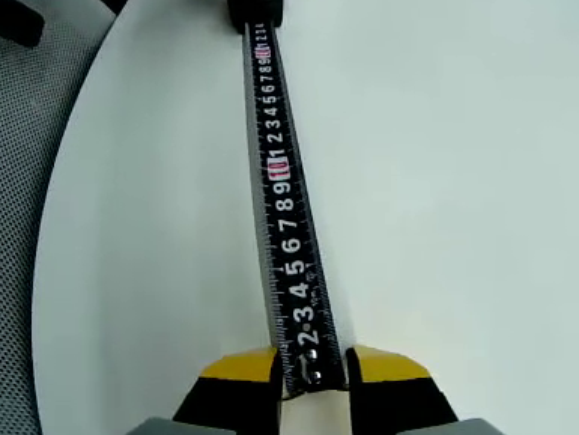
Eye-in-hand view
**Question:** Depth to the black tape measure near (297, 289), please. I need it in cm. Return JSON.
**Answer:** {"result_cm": 12.9}

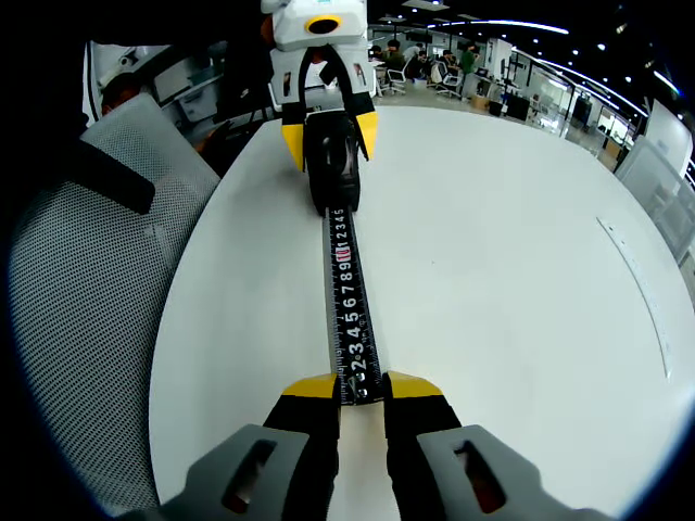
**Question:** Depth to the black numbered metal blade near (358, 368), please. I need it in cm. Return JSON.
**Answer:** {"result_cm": 12.0}

